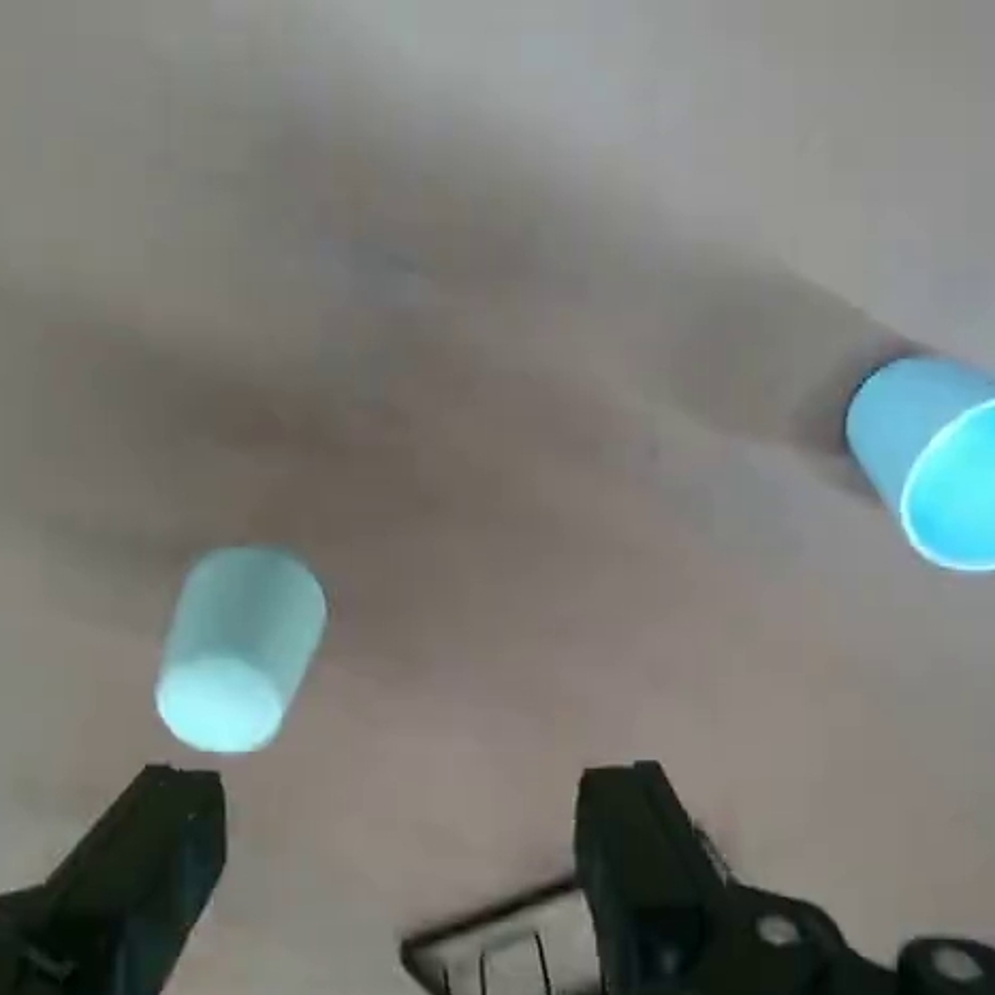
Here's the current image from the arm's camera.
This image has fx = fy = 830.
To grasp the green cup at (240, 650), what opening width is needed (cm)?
6.7
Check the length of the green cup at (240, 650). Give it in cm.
10.6
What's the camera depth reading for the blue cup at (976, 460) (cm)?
37.9
